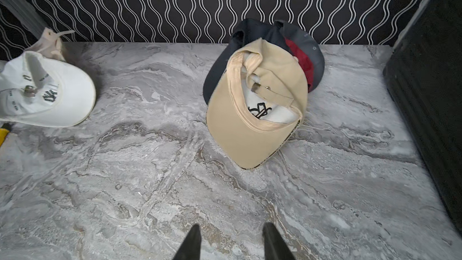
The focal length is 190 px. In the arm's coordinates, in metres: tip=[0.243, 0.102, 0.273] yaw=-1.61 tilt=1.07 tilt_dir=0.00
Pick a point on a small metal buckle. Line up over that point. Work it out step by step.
Small metal buckle: pixel (255, 88)
Where the gripper would land: (246, 257)
Error right in the image ≈ 0.027 m
Error up in the image ≈ 0.272 m
Image right, in the arm's axes = (cos(yaw), sin(yaw)) = (cos(-1.61), sin(-1.61)) = (-0.039, -0.999)
Image up, in the arm's axes = (-sin(yaw), cos(yaw)) = (0.999, -0.039)
Move = error right × image right + error up × image up = 0.027 × (-0.039, -0.999) + 0.272 × (0.999, -0.039) = (0.271, -0.038) m
Target = tip + move = (0.243, 0.102) + (0.271, -0.038) = (0.514, 0.064) m
Length of the move = √(0.271² + (-0.038)²) = 0.274 m
Already lined up (within 0.02 m)? 0.274 ≥ 0.02, so no
